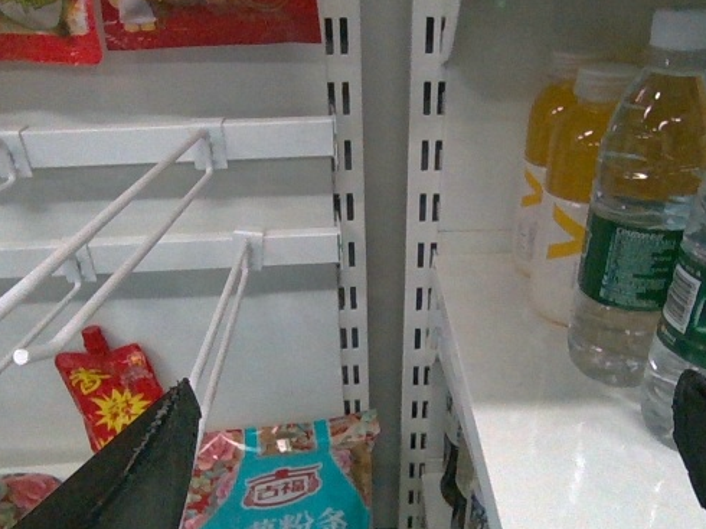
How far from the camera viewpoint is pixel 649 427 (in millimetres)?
336

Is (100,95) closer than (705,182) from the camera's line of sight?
No

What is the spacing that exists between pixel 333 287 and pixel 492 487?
0.289 m

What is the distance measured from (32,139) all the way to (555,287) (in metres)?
0.405

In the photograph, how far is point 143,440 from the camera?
83 millimetres

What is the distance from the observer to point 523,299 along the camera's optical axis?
1.552 ft

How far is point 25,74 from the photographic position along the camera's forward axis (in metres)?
0.450

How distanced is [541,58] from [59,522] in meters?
0.477

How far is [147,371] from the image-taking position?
0.586m

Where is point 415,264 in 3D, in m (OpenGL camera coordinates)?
(0.061, 0.000, -0.559)

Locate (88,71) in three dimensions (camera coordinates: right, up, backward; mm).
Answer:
(-198, 146, -451)

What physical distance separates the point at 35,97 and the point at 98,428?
0.329 m

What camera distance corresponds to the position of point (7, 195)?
49.7cm

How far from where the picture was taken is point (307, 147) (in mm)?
465

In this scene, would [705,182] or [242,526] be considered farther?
[242,526]

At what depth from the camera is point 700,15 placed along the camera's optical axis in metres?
0.279

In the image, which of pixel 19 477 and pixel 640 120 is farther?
pixel 19 477

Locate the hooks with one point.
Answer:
(124, 265)
